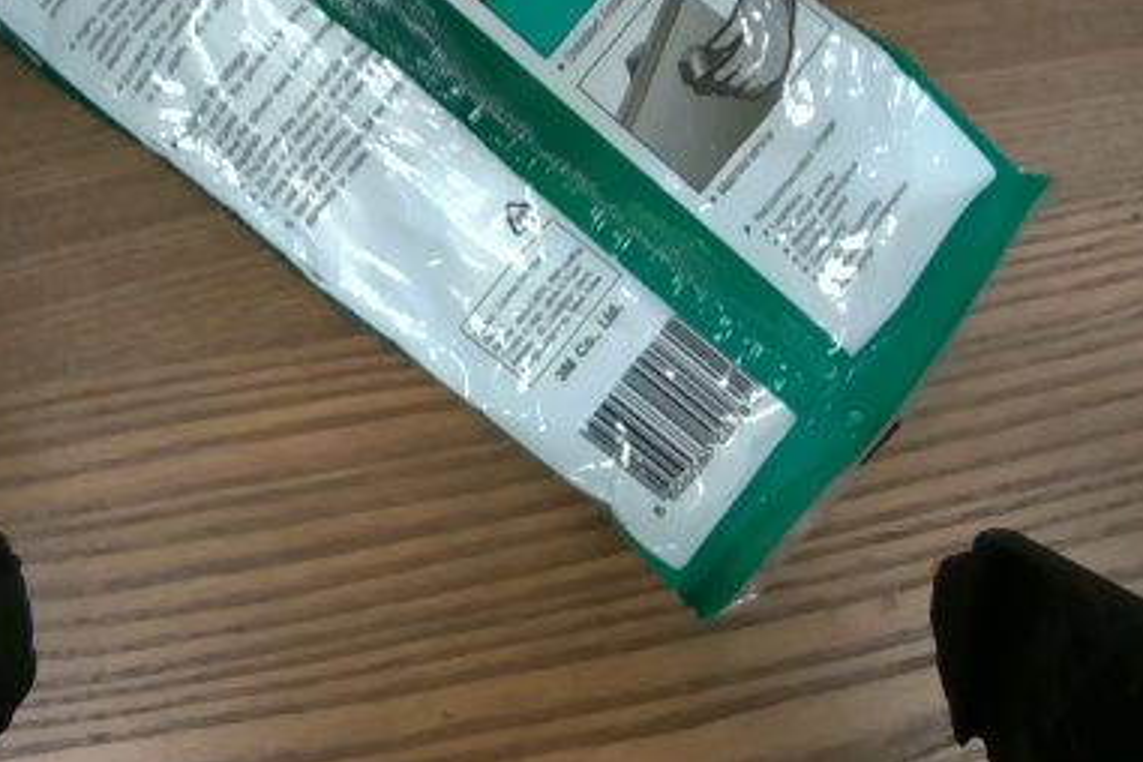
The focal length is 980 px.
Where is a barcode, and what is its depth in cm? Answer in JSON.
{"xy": [670, 412], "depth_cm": 23.1}
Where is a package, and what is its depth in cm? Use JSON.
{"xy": [646, 199], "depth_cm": 22.5}
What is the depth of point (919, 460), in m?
0.275
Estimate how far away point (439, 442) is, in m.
0.256
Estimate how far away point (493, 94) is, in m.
0.218
